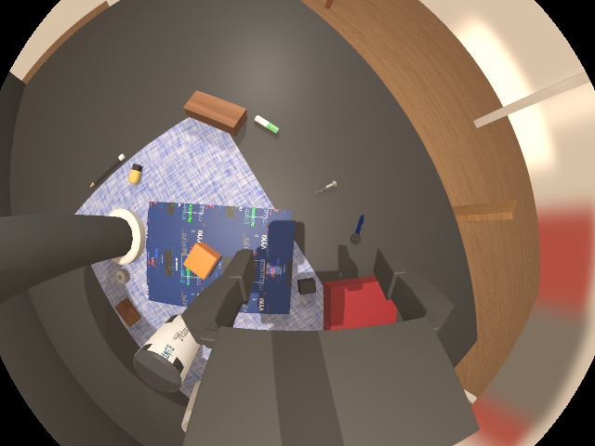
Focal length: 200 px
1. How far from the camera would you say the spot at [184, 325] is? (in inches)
9.3
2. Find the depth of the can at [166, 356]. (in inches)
6.2
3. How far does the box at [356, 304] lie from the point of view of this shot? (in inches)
11.0
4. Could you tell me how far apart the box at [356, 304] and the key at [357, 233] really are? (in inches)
4.5
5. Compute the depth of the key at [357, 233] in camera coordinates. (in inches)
12.7
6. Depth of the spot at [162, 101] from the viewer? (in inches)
10.5
